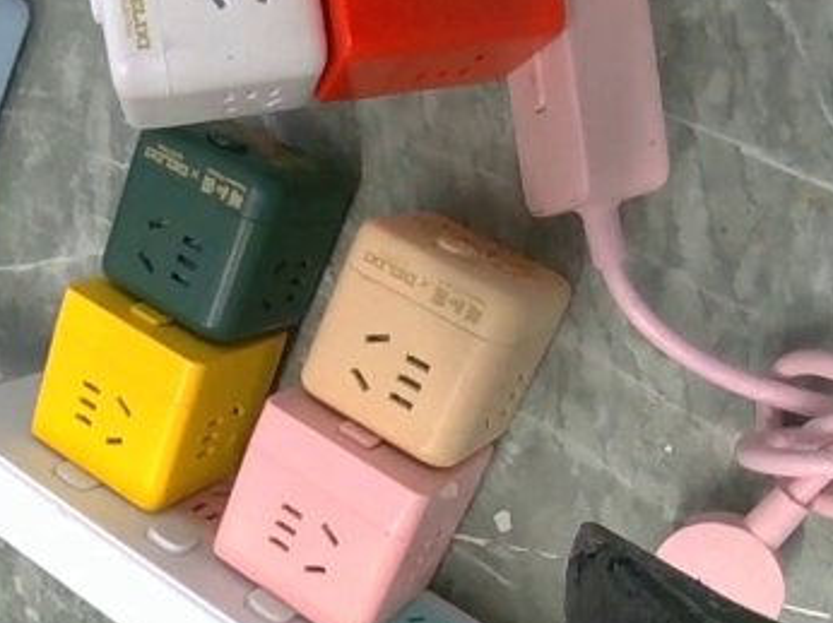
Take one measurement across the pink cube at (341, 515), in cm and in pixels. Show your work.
Actual span: about 6.2 cm
Edges: (299, 612), (376, 436)
Span in pixels = sqrt((376 - 299)^2 + (612 - 436)^2) = 192 px
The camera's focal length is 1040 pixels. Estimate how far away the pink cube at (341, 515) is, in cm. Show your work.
Distance = focal length * actual span / span in pixels = 1040 * 6.2 / 192 = 33.6 cm
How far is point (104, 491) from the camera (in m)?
0.36
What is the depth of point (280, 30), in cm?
24.8
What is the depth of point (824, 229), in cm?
29.7
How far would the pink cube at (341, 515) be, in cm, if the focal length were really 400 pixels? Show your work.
Distance = focal length * actual span / span in pixels = 400 * 6.2 / 192 = 12.9 cm
